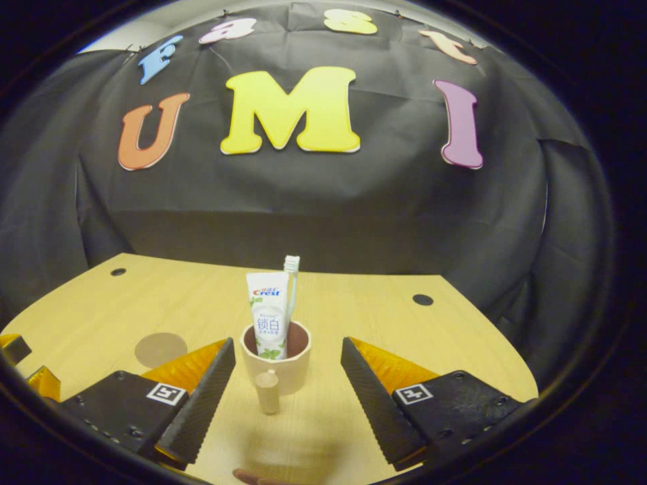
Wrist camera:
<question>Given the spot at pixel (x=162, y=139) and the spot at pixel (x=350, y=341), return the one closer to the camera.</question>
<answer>spot at pixel (x=350, y=341)</answer>
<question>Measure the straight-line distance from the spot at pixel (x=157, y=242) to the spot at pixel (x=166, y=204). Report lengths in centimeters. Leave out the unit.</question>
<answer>15.2</answer>
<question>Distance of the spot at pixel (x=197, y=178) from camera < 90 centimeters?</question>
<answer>yes</answer>
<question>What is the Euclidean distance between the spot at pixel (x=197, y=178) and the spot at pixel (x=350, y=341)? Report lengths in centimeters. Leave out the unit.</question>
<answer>55.6</answer>
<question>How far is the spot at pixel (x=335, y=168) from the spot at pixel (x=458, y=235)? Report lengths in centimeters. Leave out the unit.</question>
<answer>39.9</answer>
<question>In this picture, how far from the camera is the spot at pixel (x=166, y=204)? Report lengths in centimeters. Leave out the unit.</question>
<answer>48.2</answer>
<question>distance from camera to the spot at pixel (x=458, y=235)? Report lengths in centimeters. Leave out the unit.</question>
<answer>53.0</answer>
